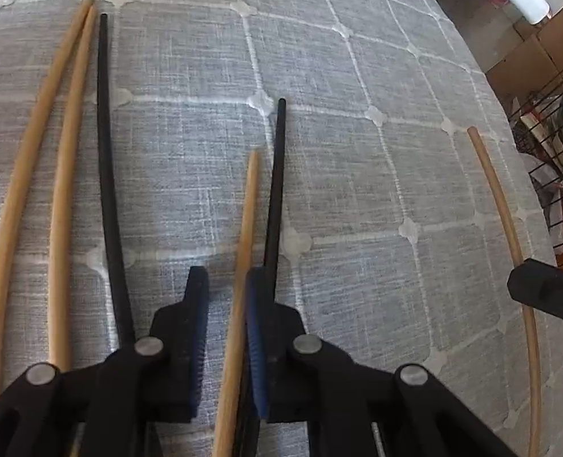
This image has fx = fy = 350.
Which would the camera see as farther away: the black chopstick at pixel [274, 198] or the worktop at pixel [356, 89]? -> As for the black chopstick at pixel [274, 198] and the worktop at pixel [356, 89], the farther away is the worktop.
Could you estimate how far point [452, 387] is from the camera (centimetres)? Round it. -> The camera's distance to point [452, 387] comes out to 16 cm.
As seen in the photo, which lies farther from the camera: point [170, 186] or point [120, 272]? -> Of point [170, 186] and point [120, 272], the one with the larger depth is point [170, 186].
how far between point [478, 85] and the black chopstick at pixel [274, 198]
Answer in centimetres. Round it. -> The actual distance between point [478, 85] and the black chopstick at pixel [274, 198] is close to 26 cm.
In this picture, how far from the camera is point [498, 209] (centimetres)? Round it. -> The depth of point [498, 209] is 22 cm.
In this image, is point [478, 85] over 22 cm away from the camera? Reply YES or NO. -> YES
